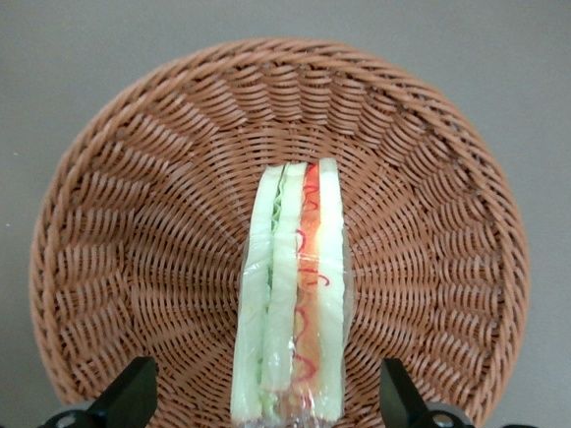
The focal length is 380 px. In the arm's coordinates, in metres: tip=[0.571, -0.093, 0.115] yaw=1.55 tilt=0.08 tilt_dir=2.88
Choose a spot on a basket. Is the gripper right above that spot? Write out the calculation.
Basket: pixel (130, 246)
Spot straight below the gripper: (271, 363)
Gap right in the picture ~ -0.102 m
Gap up in the picture ~ 0.041 m
Picture right, in the arm's axes = (cos(yaw), sin(yaw)) = (cos(1.55), sin(1.55)) = (0.021, 1.000)
Picture up, in the arm's axes = (-sin(yaw), cos(yaw)) = (-1.000, 0.021)
Move = gap right * picture right + gap up * picture up = -0.102 * (0.021, 1.000) + 0.041 * (-1.000, 0.021) = (-0.043, -0.101) m
New position = tip + move = (0.571, -0.093) + (-0.043, -0.101) = (0.528, -0.194) m
Distance to move = sqrt((-0.043)**2 + (-0.101)**2) = 0.110 m
Lined up (within 0.02 m)? 0.110 >= 0.02, so no
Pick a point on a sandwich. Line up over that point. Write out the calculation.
Sandwich: pixel (292, 310)
Spot straight below the gripper: (271, 363)
Gap right in the picture ~ 0.010 m
Gap up in the picture ~ 0.022 m
Picture right, in the arm's axes = (cos(yaw), sin(yaw)) = (cos(1.55), sin(1.55)) = (0.021, 1.000)
Picture up, in the arm's axes = (-sin(yaw), cos(yaw)) = (-1.000, 0.021)
Move = gap right * picture right + gap up * picture up = 0.010 * (0.021, 1.000) + 0.022 * (-1.000, 0.021) = (-0.022, 0.010) m
New position = tip + move = (0.571, -0.093) + (-0.022, 0.010) = (0.549, -0.083) m
Distance to move = sqrt((-0.022)**2 + 0.010**2) = 0.024 m
Already lined up (within 0.02 m)? 0.024 >= 0.02, so no
